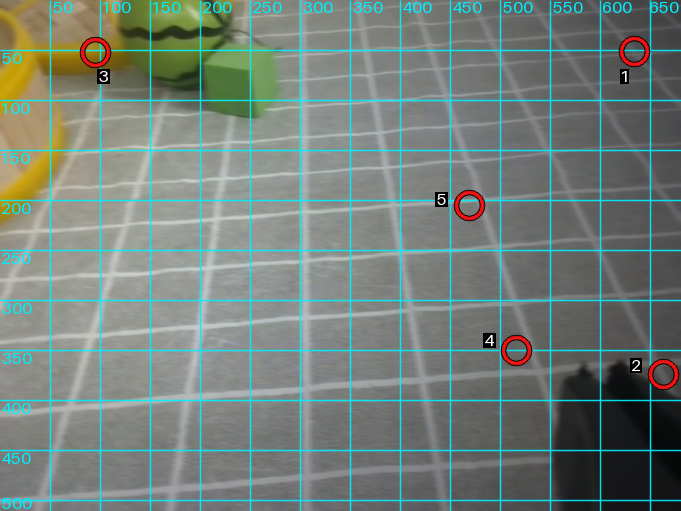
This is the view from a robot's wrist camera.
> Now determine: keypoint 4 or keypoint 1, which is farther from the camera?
keypoint 1
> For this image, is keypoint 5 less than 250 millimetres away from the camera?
no
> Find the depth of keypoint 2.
257 millimetres
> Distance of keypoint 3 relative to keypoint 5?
313 millimetres
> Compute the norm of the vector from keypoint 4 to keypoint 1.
297 millimetres
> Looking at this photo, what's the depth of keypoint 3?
485 millimetres
